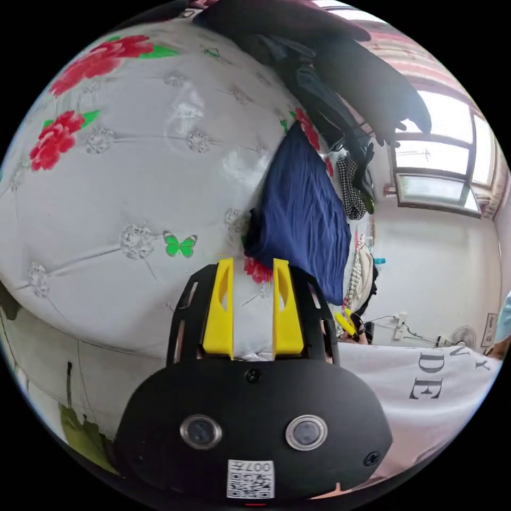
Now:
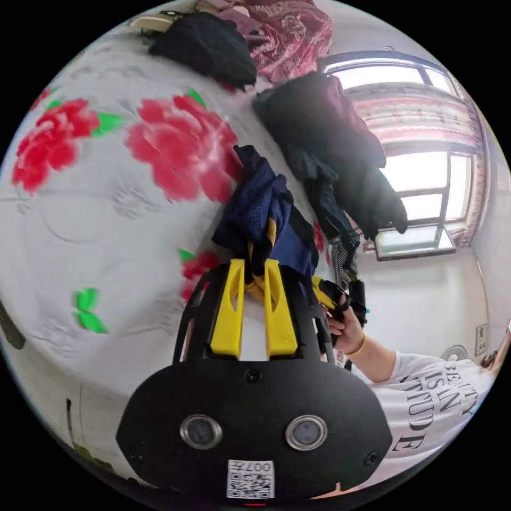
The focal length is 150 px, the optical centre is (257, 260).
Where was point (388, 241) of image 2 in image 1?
[411, 188]
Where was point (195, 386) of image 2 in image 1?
on the gripper
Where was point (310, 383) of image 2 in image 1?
on the gripper
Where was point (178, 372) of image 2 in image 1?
on the gripper
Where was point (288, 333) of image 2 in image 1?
moved
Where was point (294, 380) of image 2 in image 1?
on the gripper
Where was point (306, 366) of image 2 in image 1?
on the gripper
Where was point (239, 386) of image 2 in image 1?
on the gripper
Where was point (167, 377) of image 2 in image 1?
on the gripper
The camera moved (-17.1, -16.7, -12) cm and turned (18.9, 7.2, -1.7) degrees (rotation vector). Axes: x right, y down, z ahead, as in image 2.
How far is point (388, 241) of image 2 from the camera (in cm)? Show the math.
Match in image 1: (411, 188)
Lens distortion: too large to triangulate
Depth ≈ 198.9 cm
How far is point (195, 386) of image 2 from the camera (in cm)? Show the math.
Match in image 1: it moves with the camera, so can't triangulate
Depth ≈ 4.0 cm
